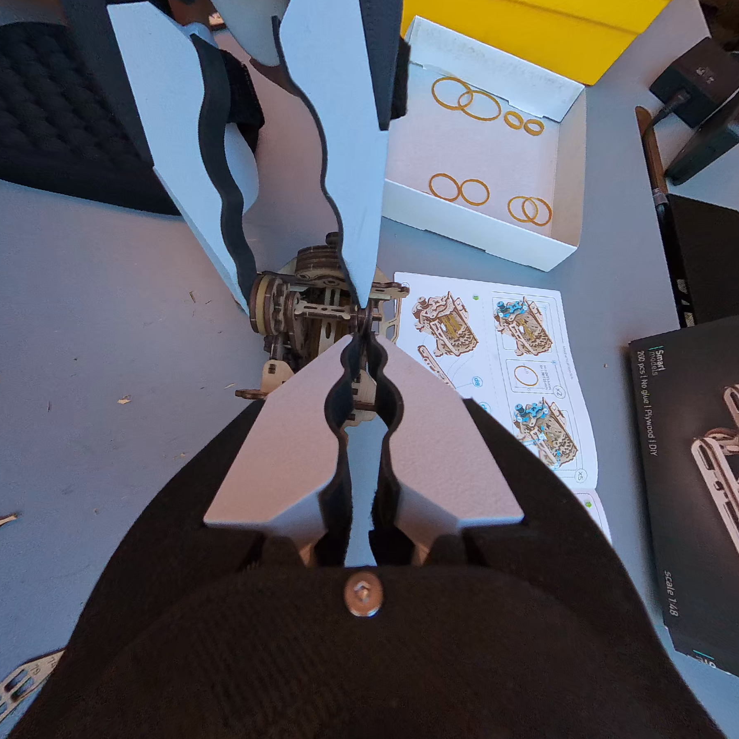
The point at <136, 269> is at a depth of 21.3 cm.
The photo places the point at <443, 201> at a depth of 23.3 cm.
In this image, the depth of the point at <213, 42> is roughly 12.1 cm.
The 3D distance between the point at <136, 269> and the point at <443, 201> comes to 21.1 cm.
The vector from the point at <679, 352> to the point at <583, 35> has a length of 31.3 cm.
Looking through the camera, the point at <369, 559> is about 19.5 cm away.
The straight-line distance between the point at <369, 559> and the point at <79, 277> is 24.7 cm.
